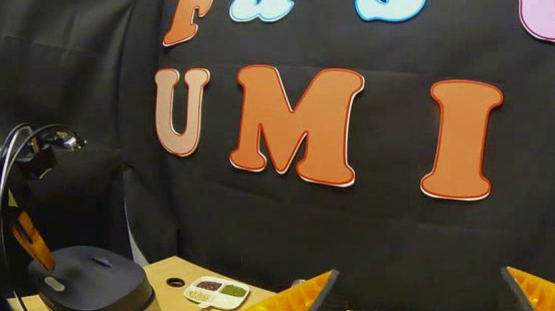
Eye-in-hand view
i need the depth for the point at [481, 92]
60.5 cm

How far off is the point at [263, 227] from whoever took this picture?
91.7 cm

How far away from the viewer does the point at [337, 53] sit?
77.3 cm

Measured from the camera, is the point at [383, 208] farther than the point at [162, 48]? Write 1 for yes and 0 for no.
0

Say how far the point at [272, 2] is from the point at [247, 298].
94.1 cm

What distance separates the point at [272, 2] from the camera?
86.3 cm

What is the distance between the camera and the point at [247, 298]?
82.8 cm

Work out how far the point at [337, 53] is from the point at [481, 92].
37.6 cm

